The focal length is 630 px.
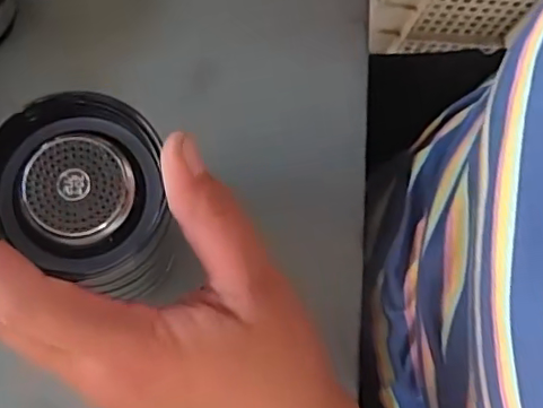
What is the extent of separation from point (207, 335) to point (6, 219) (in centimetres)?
8.6

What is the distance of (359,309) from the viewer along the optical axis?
1.172 feet

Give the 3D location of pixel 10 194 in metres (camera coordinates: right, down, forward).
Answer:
(-0.097, -0.003, 0.226)

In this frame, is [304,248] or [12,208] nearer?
[12,208]

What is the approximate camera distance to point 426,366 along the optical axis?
1.061 feet

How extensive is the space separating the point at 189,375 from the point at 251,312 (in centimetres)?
3.1

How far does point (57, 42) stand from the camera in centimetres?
36.6

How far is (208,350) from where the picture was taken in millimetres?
209

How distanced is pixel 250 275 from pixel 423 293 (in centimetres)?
12.8

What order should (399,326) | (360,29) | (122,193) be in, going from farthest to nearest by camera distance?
(360,29) → (399,326) → (122,193)

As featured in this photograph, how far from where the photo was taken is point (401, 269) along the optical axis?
360mm

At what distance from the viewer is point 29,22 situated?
1.178 feet

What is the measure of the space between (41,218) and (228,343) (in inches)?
3.09

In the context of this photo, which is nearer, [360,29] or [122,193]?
[122,193]

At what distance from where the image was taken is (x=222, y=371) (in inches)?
8.23

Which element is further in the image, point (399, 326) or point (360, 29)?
point (360, 29)

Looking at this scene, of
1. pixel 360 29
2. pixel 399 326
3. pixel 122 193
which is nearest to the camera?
pixel 122 193

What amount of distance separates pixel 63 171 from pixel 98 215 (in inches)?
0.83

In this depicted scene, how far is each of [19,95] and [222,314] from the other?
0.219m

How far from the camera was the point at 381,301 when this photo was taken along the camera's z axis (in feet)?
1.184

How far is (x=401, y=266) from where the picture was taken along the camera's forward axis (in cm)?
36.1

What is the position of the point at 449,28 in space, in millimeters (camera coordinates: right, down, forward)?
(231, -230, 887)

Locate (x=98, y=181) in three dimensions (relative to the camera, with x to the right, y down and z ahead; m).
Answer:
(-0.062, -0.008, 0.221)
